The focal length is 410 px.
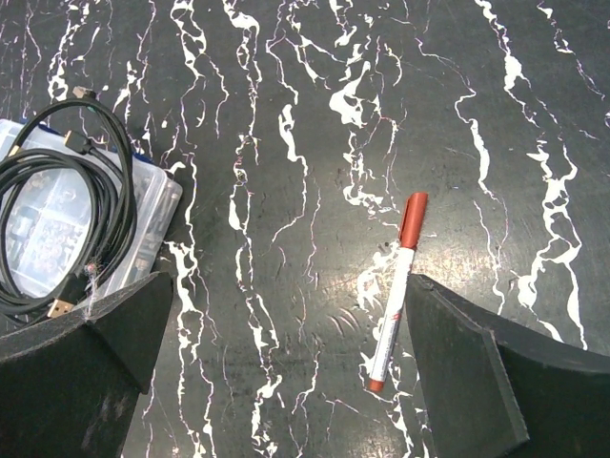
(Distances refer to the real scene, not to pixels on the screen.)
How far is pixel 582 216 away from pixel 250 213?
0.241 meters

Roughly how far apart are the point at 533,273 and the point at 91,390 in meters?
0.270

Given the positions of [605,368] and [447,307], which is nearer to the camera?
[605,368]

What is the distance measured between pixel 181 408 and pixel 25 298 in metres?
0.156

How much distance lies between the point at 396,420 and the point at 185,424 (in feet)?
0.533

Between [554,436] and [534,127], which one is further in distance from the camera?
[534,127]

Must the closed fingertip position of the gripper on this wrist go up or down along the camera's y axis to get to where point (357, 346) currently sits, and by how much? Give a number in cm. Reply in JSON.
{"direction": "down", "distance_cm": 6.5}

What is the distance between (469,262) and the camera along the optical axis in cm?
28.5

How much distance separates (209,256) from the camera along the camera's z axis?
34.5 centimetres

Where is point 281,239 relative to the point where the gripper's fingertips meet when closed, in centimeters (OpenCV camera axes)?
(-1.2, -1.1, 18.0)

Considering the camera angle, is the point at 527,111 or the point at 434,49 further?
the point at 434,49

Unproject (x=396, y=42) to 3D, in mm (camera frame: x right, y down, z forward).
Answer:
(76, -153, 339)

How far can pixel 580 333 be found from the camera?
0.844ft

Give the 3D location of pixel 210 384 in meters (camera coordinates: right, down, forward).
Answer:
(-0.074, 0.121, 0.320)

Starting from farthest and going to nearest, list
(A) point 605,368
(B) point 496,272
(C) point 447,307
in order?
(B) point 496,272 > (C) point 447,307 > (A) point 605,368

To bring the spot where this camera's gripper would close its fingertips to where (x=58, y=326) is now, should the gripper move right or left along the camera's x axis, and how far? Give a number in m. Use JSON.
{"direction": "left", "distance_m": 0.049}

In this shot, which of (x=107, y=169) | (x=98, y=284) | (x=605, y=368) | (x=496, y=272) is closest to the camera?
(x=605, y=368)

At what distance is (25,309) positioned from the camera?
30.7 centimetres

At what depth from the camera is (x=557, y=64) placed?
29.8 cm

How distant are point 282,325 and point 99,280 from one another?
0.462 ft

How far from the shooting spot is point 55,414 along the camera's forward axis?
0.078m

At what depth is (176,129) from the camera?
1.258 ft

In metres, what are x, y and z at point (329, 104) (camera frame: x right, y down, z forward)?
(0.020, -0.103, 0.344)

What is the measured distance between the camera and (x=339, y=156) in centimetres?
33.1

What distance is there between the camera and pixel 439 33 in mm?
329

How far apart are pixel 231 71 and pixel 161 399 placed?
29.0 cm

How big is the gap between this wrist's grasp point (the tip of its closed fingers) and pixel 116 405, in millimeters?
66
